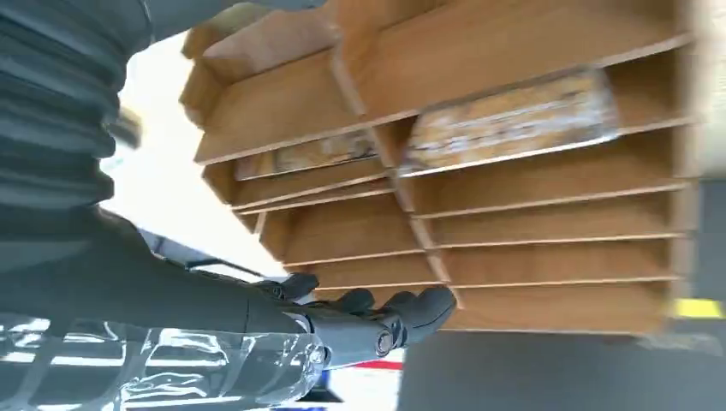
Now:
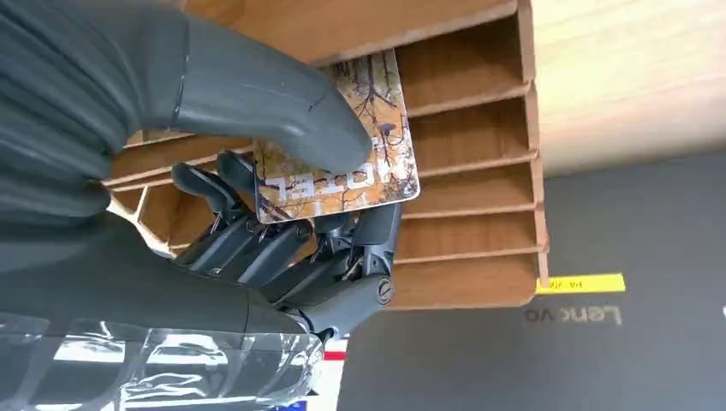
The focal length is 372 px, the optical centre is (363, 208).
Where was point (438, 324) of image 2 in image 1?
[503, 343]
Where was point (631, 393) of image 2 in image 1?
out of view
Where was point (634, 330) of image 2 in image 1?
out of view
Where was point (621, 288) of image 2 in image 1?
[717, 316]
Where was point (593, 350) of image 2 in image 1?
[685, 383]
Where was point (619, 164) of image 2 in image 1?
[704, 181]
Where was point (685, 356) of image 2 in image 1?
out of view
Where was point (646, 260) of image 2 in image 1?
out of view
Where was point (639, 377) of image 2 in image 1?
out of view
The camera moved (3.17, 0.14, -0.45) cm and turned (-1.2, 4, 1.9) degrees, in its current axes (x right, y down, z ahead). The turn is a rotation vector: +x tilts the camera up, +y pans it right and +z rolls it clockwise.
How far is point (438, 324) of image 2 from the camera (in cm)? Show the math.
In image 1: (503, 343)
Lens distortion: small
Corrected for the turn = (503, 343) rotated by (1.2, -4, -1.9) degrees = (477, 327)
Disparity in x = 477 - 438 = 39 px
Pixels from centre = 477 - 363 = 114 px
Depth = (focal length * move right - pixels from centre * move ahead) / disparity = (372 * 3.17 - 114 * (-0.45)) / 39 = (1179.24 - (-51.3)) / 39 = 1230.54 / 39 = 31.6 cm
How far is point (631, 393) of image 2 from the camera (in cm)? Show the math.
In image 1: out of view, so can't triangulate
Depth by eye ≈ 23.0 cm
